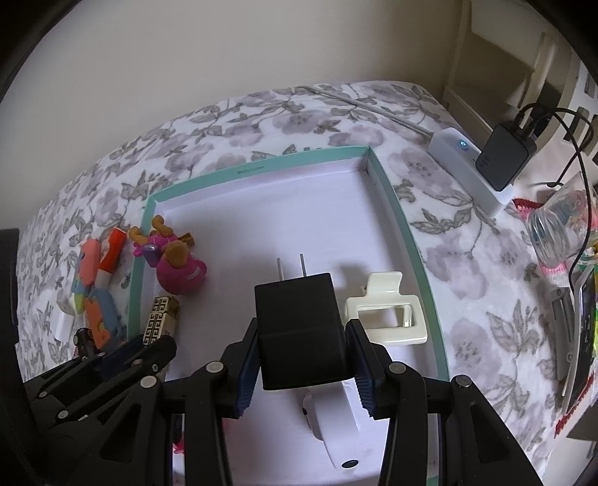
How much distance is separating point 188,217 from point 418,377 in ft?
0.760

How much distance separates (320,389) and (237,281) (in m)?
0.107

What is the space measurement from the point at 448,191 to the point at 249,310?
22.8 cm

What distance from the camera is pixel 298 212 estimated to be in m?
0.201

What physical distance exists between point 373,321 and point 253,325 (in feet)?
0.299

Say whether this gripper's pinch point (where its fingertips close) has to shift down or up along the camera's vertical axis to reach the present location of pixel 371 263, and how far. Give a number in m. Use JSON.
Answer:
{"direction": "up", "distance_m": 0.037}

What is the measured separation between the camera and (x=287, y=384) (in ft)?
0.297

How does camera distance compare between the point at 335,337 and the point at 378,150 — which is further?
the point at 378,150

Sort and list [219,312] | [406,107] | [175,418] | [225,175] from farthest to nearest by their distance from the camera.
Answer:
[406,107]
[225,175]
[219,312]
[175,418]

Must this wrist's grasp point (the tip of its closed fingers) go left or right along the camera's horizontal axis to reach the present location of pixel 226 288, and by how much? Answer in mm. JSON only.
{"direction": "left", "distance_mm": 63}

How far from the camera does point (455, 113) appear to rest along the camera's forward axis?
1.038ft

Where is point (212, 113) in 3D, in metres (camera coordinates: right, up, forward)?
(-0.150, 0.248, 0.300)

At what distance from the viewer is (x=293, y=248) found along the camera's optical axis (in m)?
0.188

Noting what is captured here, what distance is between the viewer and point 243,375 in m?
0.074

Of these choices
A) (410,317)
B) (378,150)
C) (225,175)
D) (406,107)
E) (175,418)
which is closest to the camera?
(175,418)

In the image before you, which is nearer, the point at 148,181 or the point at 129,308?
the point at 129,308

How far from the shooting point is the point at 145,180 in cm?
25.0

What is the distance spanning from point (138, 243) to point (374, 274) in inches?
7.58

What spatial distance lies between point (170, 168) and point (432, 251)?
1.052 feet

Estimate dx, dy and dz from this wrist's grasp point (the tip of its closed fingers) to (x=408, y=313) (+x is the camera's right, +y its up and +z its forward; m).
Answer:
(0.069, 0.003, 0.010)

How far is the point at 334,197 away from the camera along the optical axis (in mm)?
204

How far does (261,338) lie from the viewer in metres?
0.100

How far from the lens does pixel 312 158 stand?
201 millimetres

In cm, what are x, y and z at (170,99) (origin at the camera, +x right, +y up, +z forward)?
(-24.9, 30.8, 29.5)

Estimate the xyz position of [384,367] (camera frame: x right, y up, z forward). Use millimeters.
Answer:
(31, -39, 76)

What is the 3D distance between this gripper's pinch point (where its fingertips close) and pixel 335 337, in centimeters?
3.5

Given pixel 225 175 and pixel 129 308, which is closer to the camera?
pixel 129 308
